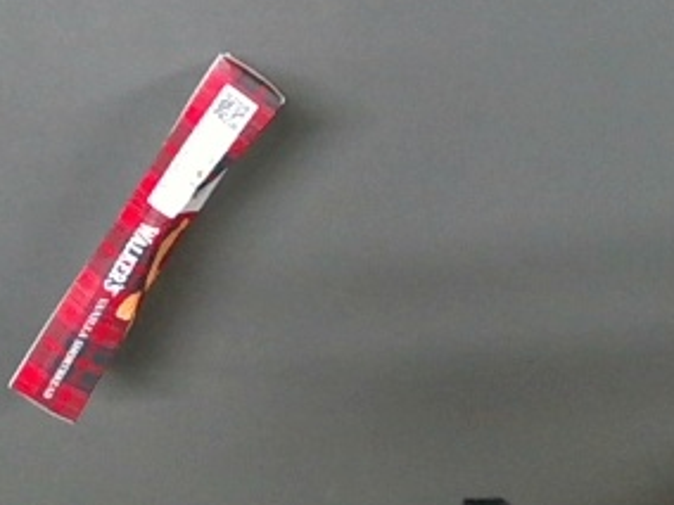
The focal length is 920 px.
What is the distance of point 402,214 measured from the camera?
566 mm

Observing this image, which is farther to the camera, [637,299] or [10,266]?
[637,299]

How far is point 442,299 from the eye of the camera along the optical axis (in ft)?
1.902

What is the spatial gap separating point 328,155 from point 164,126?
0.101m

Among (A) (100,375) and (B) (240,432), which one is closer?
(A) (100,375)

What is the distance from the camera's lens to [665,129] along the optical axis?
1.872 ft

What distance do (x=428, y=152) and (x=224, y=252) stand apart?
13.7 cm

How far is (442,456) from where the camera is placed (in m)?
0.603

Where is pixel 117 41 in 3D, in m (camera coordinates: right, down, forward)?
(-0.129, -0.124, 0.526)

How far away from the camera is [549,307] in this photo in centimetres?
58.7

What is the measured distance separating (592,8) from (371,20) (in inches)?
5.13

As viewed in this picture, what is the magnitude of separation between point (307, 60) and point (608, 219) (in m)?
0.209

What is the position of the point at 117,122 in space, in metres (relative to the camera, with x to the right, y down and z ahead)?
(-0.131, -0.078, 0.535)

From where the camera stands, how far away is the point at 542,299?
0.586 meters

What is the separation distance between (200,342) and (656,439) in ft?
0.977

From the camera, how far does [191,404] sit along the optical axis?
57.7 centimetres

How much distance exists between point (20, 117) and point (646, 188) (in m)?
0.381

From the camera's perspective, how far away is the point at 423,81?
55.0 cm

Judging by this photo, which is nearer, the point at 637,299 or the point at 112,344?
the point at 112,344

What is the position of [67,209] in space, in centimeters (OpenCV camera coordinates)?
(-16.3, -2.6, 54.3)

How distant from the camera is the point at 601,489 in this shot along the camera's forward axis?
0.619 metres
